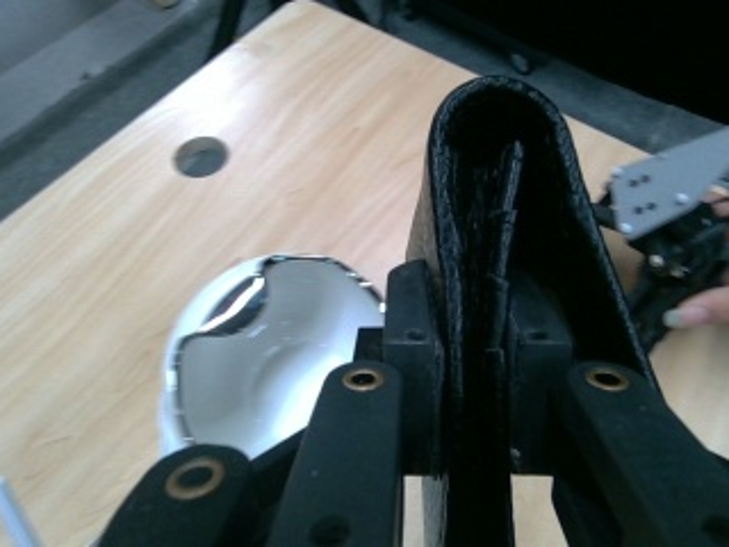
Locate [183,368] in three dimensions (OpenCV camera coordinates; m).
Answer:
(-0.092, 0.048, 0.261)

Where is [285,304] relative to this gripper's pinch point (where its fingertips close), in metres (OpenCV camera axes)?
(-0.061, 0.009, 0.161)

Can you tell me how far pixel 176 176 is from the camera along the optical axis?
0.459 m

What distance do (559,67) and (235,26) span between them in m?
0.945

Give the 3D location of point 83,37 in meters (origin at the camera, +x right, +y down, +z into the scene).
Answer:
(-0.826, -0.697, 1.526)

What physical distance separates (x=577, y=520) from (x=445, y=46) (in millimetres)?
1658

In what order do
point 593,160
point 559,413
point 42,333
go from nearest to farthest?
point 559,413 < point 42,333 < point 593,160

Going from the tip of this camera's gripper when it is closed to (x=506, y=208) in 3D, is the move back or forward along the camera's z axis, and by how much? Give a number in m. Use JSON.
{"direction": "back", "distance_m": 0.023}

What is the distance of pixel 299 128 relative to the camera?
0.485 metres

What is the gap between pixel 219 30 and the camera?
1.436 metres

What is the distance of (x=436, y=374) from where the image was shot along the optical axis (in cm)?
8.0

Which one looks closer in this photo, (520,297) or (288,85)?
(520,297)

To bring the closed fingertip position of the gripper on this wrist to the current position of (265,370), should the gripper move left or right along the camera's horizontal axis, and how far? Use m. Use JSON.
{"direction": "left", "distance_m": 0.087}

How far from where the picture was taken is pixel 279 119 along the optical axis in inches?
19.35

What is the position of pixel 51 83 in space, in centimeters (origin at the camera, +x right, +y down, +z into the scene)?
(-86.1, -52.6, 143.6)

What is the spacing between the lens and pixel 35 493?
0.335 m

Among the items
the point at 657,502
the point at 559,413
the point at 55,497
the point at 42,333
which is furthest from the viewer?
the point at 42,333

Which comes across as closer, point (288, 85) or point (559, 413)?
point (559, 413)

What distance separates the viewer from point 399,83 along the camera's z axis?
51.6 cm

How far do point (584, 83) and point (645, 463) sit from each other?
5.151ft

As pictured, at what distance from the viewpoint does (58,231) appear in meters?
0.432

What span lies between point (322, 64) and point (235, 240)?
0.752 ft

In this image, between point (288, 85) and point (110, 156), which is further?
point (288, 85)

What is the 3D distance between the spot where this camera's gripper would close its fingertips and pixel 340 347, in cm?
24.7

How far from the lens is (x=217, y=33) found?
1.442 m

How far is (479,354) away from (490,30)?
1.582 metres

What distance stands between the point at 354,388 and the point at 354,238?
0.354 metres
